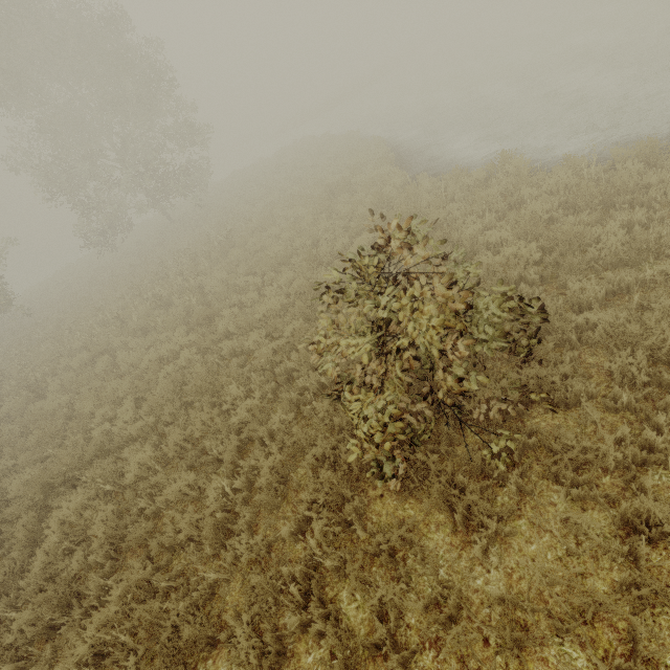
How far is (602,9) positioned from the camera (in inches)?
832

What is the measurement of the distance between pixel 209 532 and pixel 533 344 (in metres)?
4.73

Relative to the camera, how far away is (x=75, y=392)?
10.2m

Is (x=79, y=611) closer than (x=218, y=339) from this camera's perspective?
Yes

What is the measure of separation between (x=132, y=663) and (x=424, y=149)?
16.9m

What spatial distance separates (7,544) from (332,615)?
7019 mm

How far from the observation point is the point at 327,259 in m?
9.62

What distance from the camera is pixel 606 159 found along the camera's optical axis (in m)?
7.87

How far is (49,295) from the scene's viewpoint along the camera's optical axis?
82.4ft

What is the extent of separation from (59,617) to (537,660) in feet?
19.7

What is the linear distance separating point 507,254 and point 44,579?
9.28 meters

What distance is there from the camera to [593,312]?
459cm

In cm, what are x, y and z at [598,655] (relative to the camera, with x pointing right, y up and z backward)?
(208, -254, -265)

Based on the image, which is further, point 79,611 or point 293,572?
point 79,611

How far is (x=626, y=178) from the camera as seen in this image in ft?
19.5

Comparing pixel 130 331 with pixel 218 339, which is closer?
pixel 218 339

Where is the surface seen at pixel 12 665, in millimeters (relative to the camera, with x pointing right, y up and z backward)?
(-4184, -4279, -4340)

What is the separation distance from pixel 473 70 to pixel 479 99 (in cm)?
980

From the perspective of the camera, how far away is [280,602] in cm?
386

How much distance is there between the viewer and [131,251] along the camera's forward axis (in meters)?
22.7

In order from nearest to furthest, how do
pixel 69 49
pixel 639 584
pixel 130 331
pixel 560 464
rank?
pixel 639 584, pixel 560 464, pixel 130 331, pixel 69 49

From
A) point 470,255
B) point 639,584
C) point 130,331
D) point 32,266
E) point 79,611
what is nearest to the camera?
point 639,584
